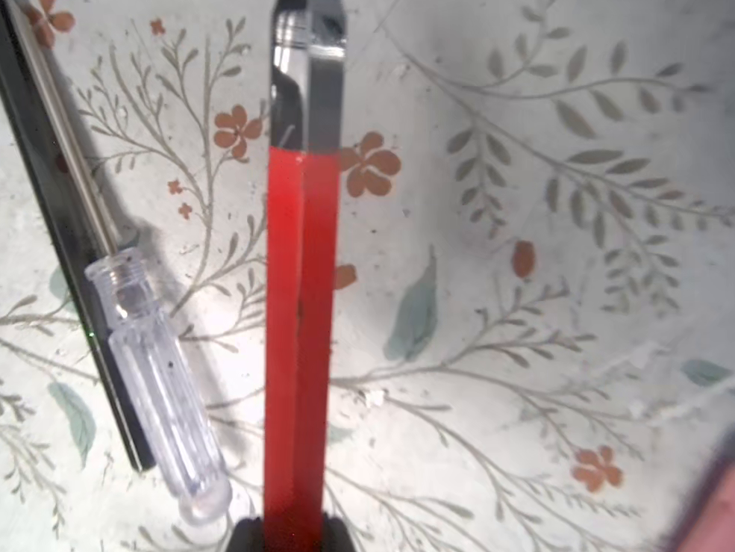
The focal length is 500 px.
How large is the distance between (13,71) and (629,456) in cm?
19.6

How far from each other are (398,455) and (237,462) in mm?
49

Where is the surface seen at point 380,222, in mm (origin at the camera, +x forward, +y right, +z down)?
(138, 2, -14)

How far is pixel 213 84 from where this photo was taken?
12.7 centimetres

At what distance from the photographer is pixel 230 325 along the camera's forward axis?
0.14 m

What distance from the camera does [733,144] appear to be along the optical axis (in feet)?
0.46

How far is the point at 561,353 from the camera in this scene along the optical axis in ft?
0.49

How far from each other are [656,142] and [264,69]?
101mm

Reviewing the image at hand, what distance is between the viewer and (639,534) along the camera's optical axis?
0.16 m

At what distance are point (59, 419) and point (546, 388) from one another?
0.14m

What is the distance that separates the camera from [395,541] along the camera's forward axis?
6.27 inches

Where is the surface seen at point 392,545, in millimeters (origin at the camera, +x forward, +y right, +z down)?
(159, 6, 77)

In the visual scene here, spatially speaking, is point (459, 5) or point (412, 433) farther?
point (412, 433)

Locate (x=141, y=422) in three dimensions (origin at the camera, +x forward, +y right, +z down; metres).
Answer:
(0.138, -0.066, 0.040)

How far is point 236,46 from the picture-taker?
12.5 cm

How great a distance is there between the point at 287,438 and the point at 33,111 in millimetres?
109

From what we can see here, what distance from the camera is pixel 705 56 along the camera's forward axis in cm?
13.4

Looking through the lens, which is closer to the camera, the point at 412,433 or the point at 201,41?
the point at 201,41

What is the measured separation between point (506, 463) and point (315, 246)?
112 mm

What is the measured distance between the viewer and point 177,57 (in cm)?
12.5
